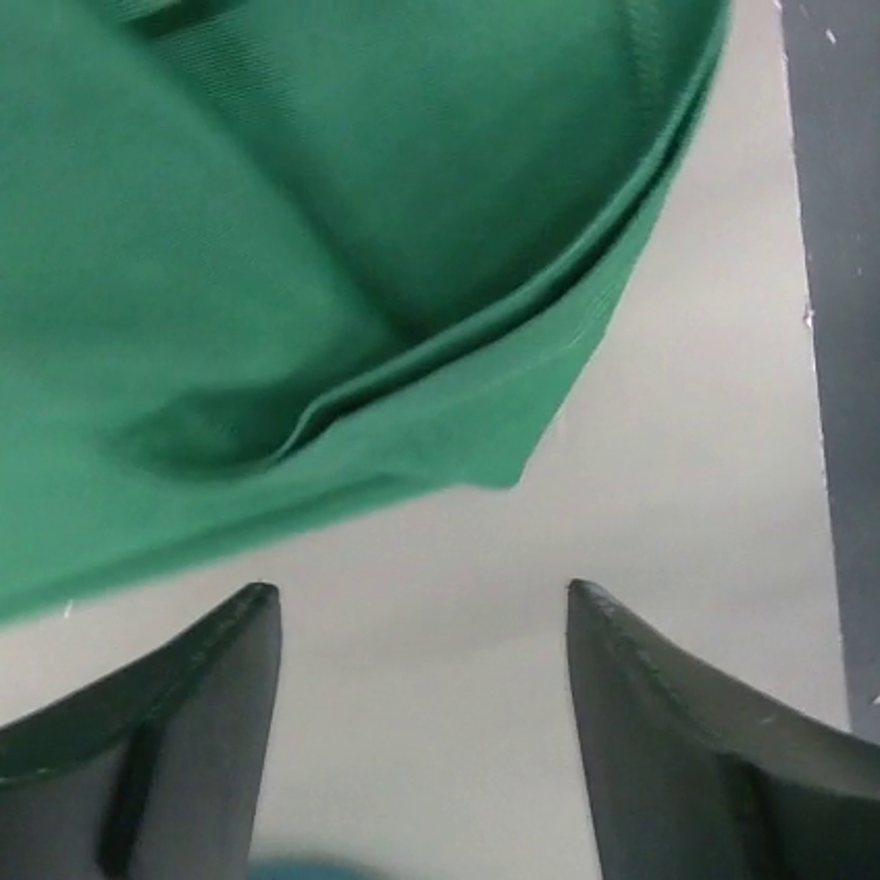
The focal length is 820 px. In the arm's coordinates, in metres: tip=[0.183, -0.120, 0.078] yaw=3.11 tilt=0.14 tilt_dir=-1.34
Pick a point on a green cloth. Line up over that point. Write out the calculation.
Green cloth: pixel (117, 302)
Where the gripper would land: (431, 430)
Error right in the image ≈ -0.068 m
Error up in the image ≈ 0.030 m
Image right, in the arm's axes = (cos(yaw), sin(yaw)) = (cos(3.11), sin(3.11)) = (-1.000, 0.032)
Image up, in the arm's axes = (-sin(yaw), cos(yaw)) = (-0.032, -1.000)
Move = error right × image right + error up × image up = -0.068 × (-1.000, 0.032) + 0.030 × (-0.032, -1.000) = (0.067, -0.032) m
Target = tip + move = (0.183, -0.120) + (0.067, -0.032) = (0.250, -0.152) m
Length of the move = √(0.067² + (-0.032)²) = 0.074 m
Lined up to begin with (within 0.02 m)? 0.074 ≥ 0.02, so no
